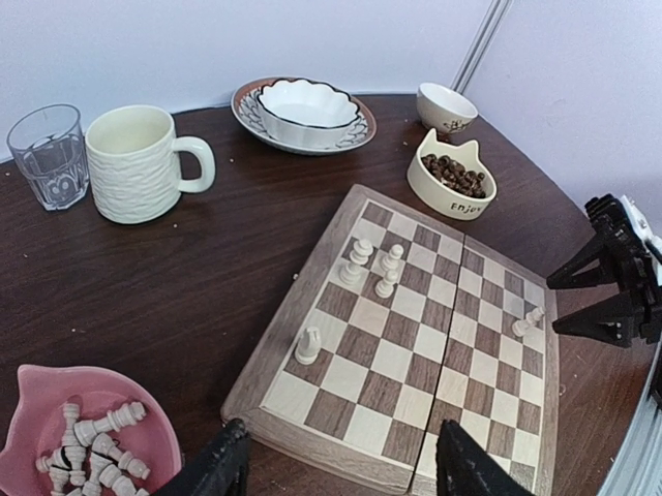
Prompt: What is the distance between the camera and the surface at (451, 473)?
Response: 77 mm

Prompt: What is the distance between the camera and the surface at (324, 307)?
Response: 285 mm

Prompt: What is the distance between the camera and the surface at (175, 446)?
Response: 177 mm

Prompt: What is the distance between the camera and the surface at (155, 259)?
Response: 295 mm

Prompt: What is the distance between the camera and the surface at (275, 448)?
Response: 218 mm

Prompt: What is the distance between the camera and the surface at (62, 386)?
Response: 174 mm

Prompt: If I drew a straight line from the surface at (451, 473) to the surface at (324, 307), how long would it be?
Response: 214 mm

